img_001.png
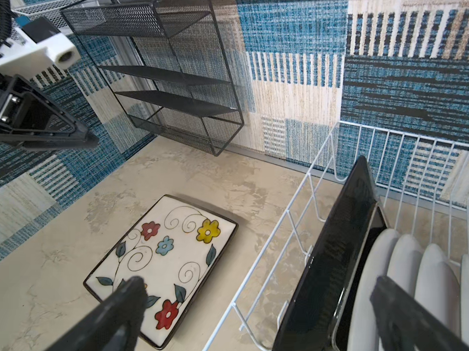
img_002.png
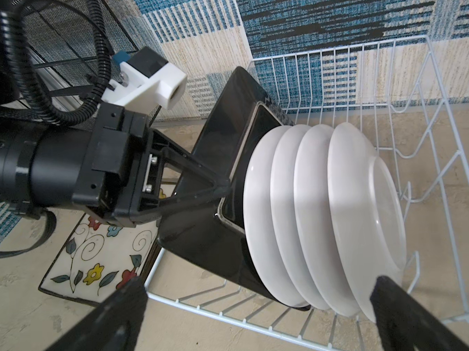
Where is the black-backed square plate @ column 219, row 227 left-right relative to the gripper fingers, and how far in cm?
left: 3.8 cm
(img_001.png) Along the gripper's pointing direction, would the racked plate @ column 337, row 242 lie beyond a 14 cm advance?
no
